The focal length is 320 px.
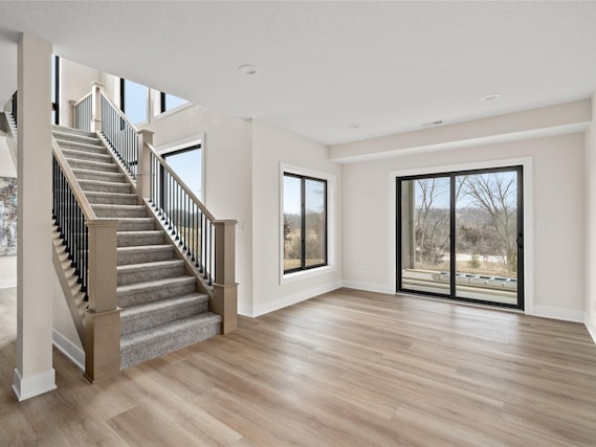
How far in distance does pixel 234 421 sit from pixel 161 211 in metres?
3.34

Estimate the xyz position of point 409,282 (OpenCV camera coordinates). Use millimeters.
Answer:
(1925, 1024, 5677)

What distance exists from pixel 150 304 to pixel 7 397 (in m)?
1.33

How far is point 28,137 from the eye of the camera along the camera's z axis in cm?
224

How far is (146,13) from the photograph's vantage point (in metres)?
2.06

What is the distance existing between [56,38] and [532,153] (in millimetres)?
5452

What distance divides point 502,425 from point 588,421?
0.59 meters

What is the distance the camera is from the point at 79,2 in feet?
6.33

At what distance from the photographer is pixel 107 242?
2616mm

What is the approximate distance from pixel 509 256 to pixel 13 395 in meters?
5.78

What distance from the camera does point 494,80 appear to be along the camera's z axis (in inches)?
127

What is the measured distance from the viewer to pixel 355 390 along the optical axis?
249 cm

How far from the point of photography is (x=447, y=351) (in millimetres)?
3262

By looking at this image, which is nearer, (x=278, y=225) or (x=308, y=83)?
(x=308, y=83)

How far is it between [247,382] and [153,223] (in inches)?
111

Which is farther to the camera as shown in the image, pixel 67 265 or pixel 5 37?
pixel 67 265

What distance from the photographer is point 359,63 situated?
2.84m

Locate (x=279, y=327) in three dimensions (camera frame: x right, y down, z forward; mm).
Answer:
(-238, 1270, 3917)

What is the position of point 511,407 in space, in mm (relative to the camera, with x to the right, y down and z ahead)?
(1489, 1290, 2306)

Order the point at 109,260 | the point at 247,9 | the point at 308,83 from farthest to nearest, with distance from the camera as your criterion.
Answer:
the point at 308,83 → the point at 109,260 → the point at 247,9

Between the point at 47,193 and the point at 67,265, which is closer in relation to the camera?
the point at 47,193

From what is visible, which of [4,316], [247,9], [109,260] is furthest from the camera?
[4,316]

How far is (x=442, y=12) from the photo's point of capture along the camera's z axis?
2.14 meters
